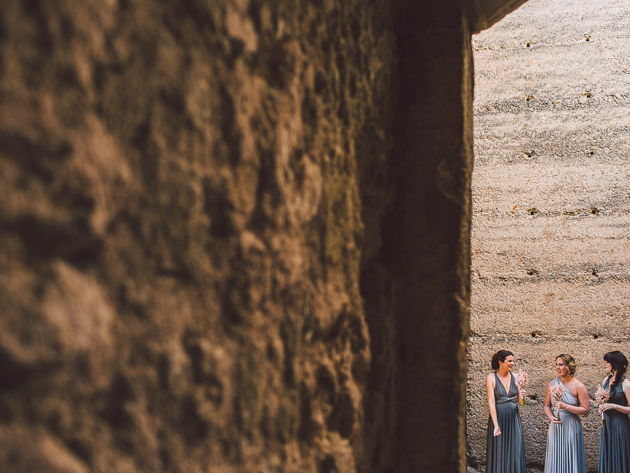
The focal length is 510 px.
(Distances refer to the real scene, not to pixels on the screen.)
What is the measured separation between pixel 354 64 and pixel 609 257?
5776 mm

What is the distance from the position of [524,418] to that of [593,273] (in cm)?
179

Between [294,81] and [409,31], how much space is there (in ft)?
2.29

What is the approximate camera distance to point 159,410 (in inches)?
18.5

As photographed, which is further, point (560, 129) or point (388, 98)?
point (560, 129)

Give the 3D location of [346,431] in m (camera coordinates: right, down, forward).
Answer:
(0.05, 0.33, 0.86)

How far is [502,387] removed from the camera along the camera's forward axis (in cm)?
456

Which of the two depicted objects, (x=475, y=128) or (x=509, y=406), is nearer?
(x=509, y=406)

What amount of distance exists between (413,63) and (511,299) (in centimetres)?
519

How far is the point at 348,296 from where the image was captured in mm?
899

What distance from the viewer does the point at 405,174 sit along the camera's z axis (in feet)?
4.01

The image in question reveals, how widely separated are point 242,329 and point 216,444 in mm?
122

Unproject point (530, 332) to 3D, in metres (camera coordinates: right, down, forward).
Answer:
(2.44, 1.09, 5.78)

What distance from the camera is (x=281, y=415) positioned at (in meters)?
0.66

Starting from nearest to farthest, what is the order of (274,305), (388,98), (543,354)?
(274,305) < (388,98) < (543,354)

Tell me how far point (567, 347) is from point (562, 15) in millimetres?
4015

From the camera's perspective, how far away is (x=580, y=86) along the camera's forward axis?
6136 mm

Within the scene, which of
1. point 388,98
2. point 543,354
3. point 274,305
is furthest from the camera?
point 543,354

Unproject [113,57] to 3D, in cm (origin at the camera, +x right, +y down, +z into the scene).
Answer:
(-17, -15, 43)

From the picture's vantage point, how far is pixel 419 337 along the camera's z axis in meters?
1.20

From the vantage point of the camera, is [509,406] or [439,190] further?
[509,406]

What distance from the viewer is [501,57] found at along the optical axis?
646 centimetres

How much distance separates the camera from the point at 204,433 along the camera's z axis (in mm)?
518
